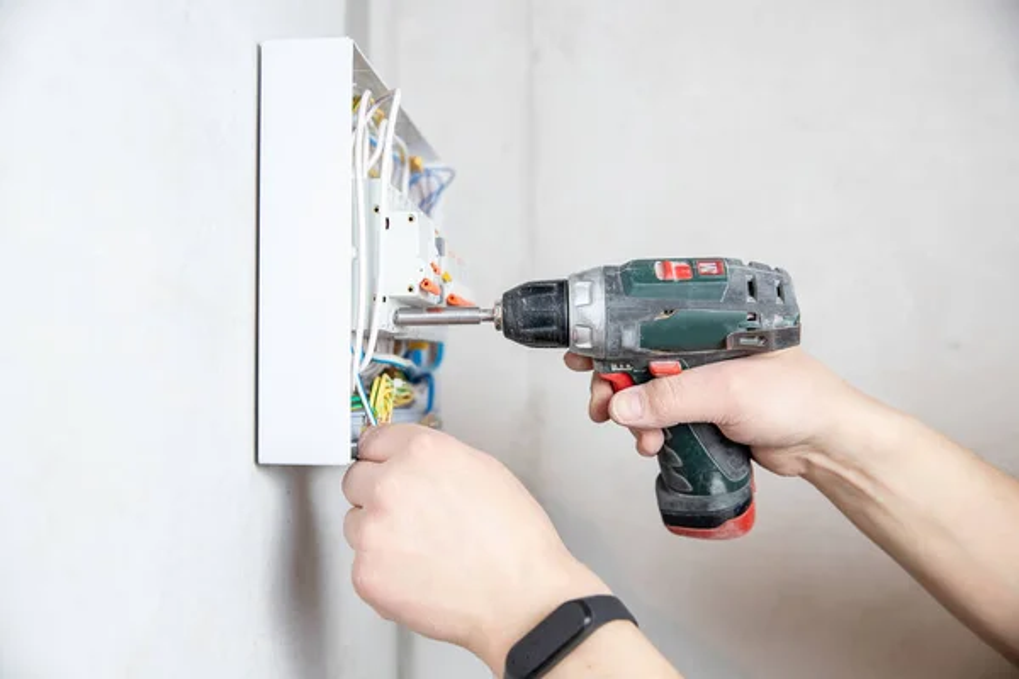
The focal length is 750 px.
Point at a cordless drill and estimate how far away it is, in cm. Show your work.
Location: (654, 347)
Opposite edges: (566, 279), (753, 486)
Span in pixels = sqrt((753 - 566)^2 + (486 - 279)^2) = 279 px
True span ≈ 15.8 cm
Distance from the camera = focal length * true span / span in pixels = 750 * 15.8 / 279 = 42.5 cm
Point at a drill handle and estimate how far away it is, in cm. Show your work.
Location: (700, 477)
Opposite edges: (632, 372), (737, 535)
Span in pixels = sqrt((737 - 632)^2 + (535 - 372)^2) = 194 px
True span ≈ 12.3 cm
Distance from the camera = focal length * true span / span in pixels = 750 * 12.3 / 194 = 47.6 cm
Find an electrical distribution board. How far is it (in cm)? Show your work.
Location: (345, 255)
Opposite edges: (338, 38), (349, 462)
Span in pixels = sqrt((349 - 338)^2 + (462 - 38)^2) = 424 px
True span ≈ 23.0 cm
Distance from the camera = focal length * true span / span in pixels = 750 * 23.0 / 424 = 40.7 cm
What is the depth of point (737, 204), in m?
0.670
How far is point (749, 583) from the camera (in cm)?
66.1
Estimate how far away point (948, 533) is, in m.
0.469
